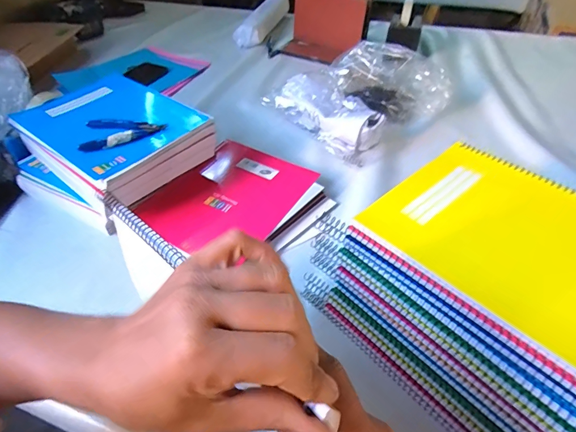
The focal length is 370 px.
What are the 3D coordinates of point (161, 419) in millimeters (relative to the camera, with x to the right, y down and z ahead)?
(-54, 87, 157)

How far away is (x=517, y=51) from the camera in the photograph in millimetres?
988

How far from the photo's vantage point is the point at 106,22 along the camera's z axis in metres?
1.084

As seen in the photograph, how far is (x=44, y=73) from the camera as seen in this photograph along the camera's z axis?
0.819 meters

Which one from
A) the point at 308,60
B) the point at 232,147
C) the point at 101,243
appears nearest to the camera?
the point at 101,243

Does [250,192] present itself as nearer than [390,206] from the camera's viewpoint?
No

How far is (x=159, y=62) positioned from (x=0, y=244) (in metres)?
0.608

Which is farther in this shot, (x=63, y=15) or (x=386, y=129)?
(x=63, y=15)

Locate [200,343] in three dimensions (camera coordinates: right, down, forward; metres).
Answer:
(-0.034, 0.050, 0.144)

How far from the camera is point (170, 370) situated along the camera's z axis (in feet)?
0.472

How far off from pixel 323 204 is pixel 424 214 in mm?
219

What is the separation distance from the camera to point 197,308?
0.154 meters

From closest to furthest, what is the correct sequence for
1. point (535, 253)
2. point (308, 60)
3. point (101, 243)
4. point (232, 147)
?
point (535, 253) < point (101, 243) < point (232, 147) < point (308, 60)

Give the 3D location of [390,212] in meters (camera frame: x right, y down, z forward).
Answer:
(0.102, -0.003, 0.385)

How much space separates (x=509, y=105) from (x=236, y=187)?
605mm

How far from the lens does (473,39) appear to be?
1046mm

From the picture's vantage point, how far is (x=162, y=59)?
3.110 feet

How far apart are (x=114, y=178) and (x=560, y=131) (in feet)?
2.608

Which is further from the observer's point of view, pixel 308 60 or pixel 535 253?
pixel 308 60

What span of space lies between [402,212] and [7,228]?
56.0 centimetres

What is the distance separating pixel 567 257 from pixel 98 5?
1.355 metres

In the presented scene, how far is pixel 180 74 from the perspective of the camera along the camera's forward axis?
0.911 meters

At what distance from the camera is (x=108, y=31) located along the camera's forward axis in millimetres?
1063
